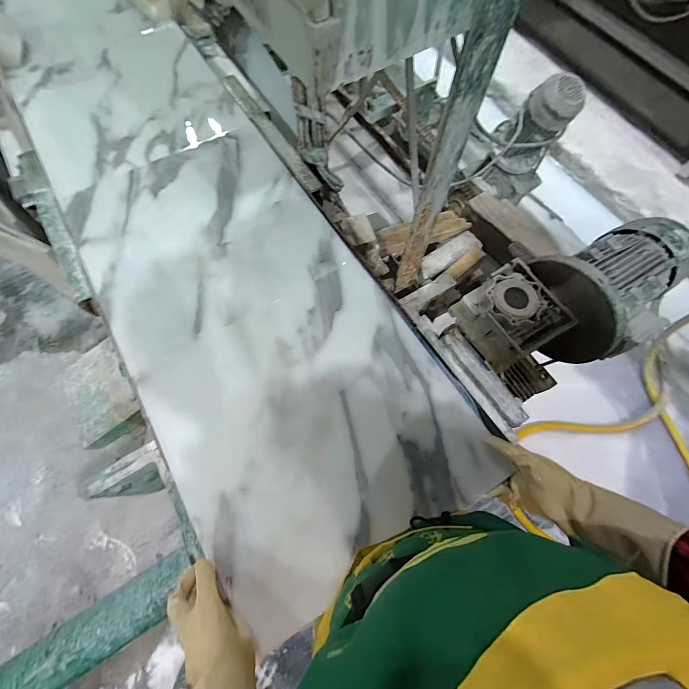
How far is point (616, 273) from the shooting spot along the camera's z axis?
54.5 centimetres

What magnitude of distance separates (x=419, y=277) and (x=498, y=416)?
0.37 metres

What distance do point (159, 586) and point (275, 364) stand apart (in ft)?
1.37

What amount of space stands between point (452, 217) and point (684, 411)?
4.173 feet

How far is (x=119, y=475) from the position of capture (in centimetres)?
52.3

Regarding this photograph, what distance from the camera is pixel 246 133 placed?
758mm

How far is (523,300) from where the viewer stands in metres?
0.55

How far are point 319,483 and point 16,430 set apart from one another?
1396 millimetres

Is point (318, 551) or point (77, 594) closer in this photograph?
point (318, 551)

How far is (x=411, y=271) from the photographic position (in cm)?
66.5

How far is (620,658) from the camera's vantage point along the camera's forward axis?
0.506 ft

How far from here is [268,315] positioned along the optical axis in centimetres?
58.8

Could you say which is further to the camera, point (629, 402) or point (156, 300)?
point (629, 402)

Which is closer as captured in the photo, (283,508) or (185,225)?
(283,508)

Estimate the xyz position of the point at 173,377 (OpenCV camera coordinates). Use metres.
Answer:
(-0.285, 0.056, 0.529)

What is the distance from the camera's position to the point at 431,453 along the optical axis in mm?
509

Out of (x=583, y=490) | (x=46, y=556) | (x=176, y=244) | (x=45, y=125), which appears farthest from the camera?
(x=46, y=556)

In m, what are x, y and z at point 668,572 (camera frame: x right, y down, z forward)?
(0.317, 0.226, 0.325)

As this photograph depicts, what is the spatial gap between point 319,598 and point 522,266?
1.958ft

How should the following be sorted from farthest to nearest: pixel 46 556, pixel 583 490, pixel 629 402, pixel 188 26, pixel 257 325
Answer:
1. pixel 629 402
2. pixel 46 556
3. pixel 188 26
4. pixel 257 325
5. pixel 583 490

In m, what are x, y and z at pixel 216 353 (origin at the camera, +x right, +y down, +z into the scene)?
(-0.223, 0.018, 0.558)

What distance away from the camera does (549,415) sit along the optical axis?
1479 mm

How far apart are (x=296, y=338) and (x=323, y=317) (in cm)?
6.4
